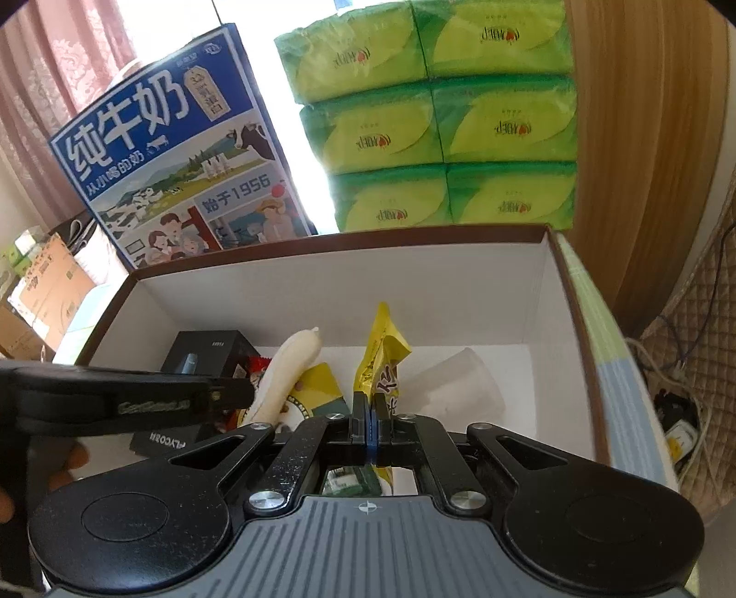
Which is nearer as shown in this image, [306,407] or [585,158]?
[306,407]

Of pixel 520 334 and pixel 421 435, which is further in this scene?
pixel 520 334

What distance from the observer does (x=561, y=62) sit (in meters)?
0.19

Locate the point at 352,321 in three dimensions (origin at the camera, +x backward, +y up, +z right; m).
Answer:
(-0.264, -0.003, -0.011)

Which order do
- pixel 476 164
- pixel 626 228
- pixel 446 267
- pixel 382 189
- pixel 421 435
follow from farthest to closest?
1. pixel 626 228
2. pixel 382 189
3. pixel 476 164
4. pixel 446 267
5. pixel 421 435

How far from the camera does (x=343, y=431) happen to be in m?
0.10

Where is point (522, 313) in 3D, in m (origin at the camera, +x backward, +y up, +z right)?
(-0.222, 0.003, 0.108)

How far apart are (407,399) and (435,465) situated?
17.5 centimetres

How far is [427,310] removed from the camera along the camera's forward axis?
239mm

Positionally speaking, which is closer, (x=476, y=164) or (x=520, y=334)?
(x=520, y=334)

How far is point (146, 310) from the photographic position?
0.28 m

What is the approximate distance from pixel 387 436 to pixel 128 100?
345 millimetres

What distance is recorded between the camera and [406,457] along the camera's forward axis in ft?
0.31

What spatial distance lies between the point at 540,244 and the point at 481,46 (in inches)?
7.25

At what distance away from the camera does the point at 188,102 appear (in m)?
0.24

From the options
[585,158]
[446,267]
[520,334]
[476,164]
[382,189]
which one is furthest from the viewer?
[585,158]

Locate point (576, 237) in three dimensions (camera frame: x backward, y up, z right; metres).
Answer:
(-0.480, 0.133, 0.344)

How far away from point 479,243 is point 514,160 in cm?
15.4

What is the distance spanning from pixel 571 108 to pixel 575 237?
31.5cm

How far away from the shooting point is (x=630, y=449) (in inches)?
6.93

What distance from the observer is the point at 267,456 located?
3.21 inches

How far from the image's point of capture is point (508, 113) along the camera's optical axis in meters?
0.24

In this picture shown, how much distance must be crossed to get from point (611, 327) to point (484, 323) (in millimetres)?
123
